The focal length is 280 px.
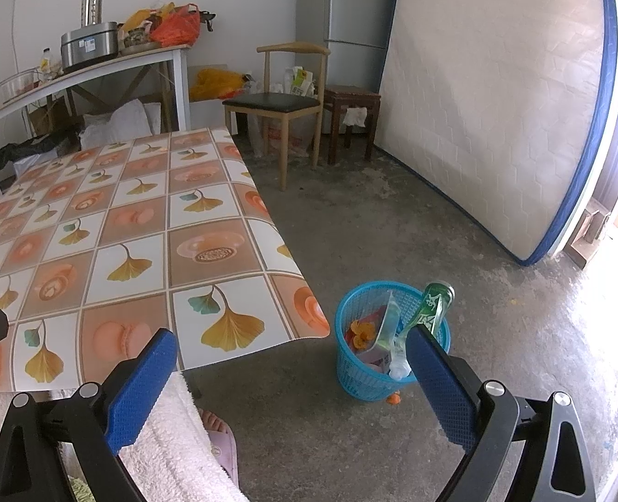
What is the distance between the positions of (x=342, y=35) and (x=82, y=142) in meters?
1.746

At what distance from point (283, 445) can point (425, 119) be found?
66.31 inches

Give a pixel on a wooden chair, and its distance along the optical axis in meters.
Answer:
(283, 105), 1.195 meters

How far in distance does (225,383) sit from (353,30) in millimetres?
2125

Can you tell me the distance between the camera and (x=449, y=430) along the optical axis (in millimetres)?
68

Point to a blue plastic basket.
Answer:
[359,376]

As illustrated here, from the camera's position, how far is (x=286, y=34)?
1870mm

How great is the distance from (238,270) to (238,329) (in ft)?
0.220

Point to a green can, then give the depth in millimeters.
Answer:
(433,305), 512 millimeters

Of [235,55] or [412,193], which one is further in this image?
[235,55]

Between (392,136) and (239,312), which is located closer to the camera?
(239,312)

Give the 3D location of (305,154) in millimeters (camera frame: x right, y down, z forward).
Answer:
(-19, -594, 1686)

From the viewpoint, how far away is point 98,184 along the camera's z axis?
40.2cm

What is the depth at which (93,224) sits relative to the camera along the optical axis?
0.311 m

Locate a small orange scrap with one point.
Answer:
[393, 398]

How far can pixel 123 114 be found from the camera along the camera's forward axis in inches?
48.06

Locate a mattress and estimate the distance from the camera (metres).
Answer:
[491,100], 1.012 metres

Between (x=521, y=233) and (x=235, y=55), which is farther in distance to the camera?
(x=235, y=55)

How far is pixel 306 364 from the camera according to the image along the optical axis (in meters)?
0.689

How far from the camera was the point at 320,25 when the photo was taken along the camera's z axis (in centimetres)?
152.6

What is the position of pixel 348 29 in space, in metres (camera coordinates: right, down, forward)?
(0.303, -1.516, 1.498)

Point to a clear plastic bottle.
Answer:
[399, 360]

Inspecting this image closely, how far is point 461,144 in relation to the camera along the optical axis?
1253 mm
